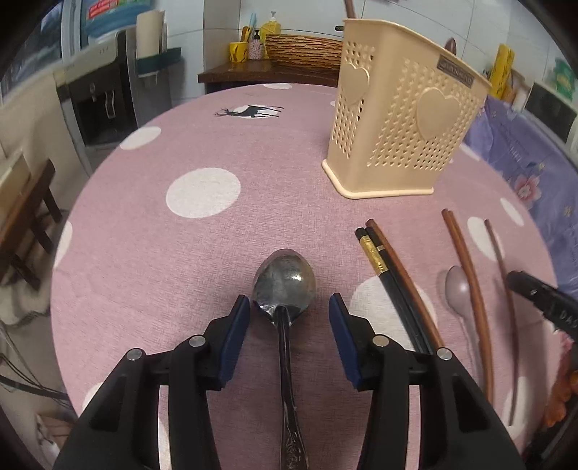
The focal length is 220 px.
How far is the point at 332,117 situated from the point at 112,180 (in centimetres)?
33.7

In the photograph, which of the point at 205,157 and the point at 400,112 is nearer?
the point at 400,112

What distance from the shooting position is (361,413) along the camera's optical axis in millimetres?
93

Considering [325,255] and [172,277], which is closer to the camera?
[172,277]

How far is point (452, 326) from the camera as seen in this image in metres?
0.126

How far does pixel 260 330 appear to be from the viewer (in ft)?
0.396

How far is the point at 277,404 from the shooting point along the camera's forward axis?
9.6 cm

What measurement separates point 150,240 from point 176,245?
2.5 cm

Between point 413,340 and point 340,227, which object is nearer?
point 413,340

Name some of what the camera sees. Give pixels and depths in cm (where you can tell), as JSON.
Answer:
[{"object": "water dispenser", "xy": [93, 94]}, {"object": "cream perforated utensil holder", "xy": [401, 129], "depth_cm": 14.3}, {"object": "wooden stool", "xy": [25, 213]}, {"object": "pink dotted tablecloth", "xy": [202, 231], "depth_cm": 15.9}, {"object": "steel spoon", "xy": [285, 285], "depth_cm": 12.5}]

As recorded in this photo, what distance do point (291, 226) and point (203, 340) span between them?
113 millimetres

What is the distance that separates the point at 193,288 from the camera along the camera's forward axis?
132mm

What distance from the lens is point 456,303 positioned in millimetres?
130

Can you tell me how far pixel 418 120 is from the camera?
13.4cm

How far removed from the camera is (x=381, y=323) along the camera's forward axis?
12.8cm

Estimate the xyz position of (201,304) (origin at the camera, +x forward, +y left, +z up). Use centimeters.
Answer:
(12.6, 5.5, -3.8)

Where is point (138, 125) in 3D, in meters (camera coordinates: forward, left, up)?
(0.557, 0.523, 0.405)

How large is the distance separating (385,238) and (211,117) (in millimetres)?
303
